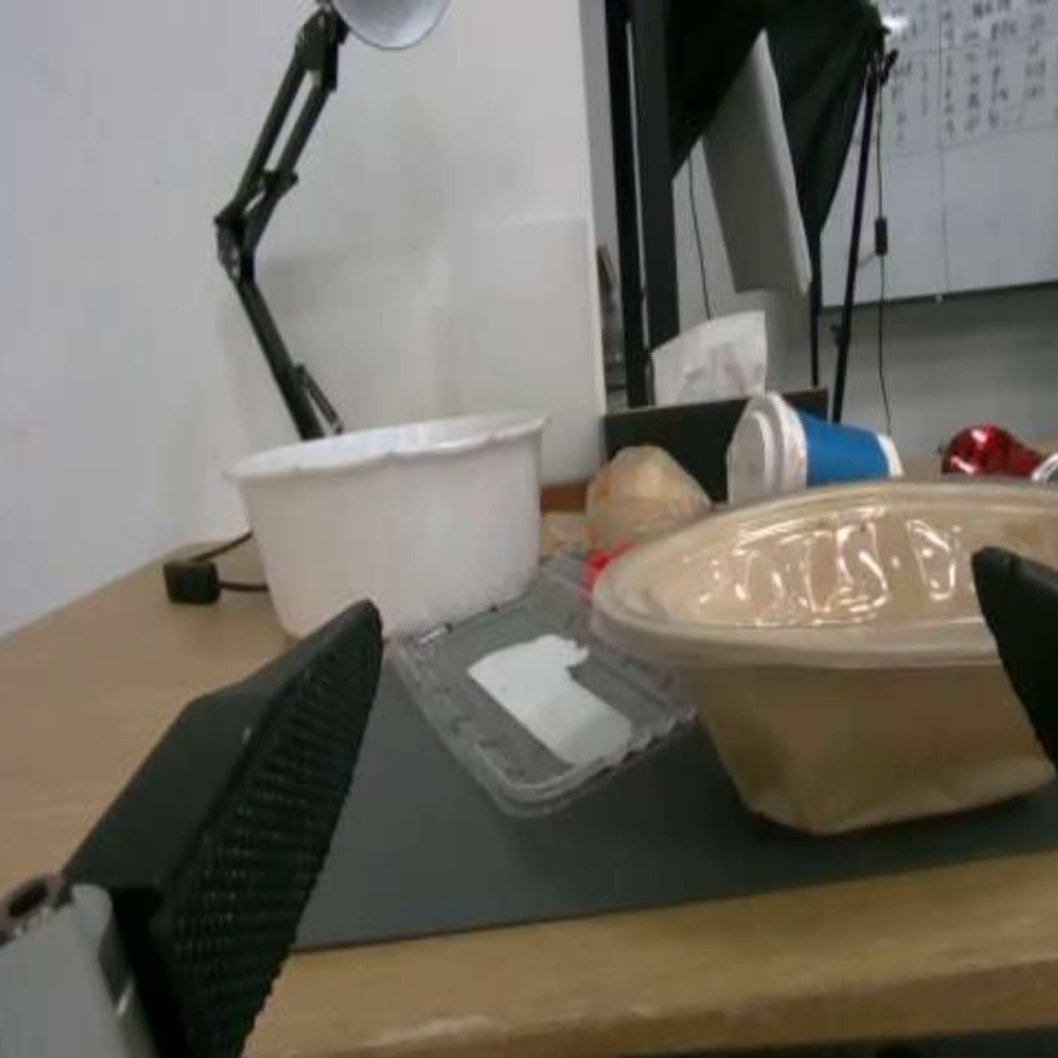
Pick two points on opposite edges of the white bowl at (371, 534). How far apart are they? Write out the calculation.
Actual span ≈ 18.4 cm
Opposite edges: (260, 552), (538, 509)
Apparent span = sqrt((538 - 260)^2 + (552 - 509)^2) = 281 px
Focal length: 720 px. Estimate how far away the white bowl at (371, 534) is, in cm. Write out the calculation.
Distance = focal length * actual span / apparent span = 720 * 18.4 / 281 = 47.1 cm
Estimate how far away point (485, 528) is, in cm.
47.0
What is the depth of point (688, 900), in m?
0.23
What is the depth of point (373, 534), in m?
0.44
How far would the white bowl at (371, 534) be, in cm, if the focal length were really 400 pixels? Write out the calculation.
Distance = focal length * actual span / apparent span = 400 * 18.4 / 281 = 26.2 cm
